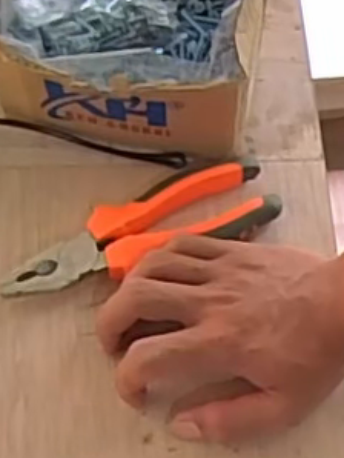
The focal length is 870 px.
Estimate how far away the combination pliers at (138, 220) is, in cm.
54.2
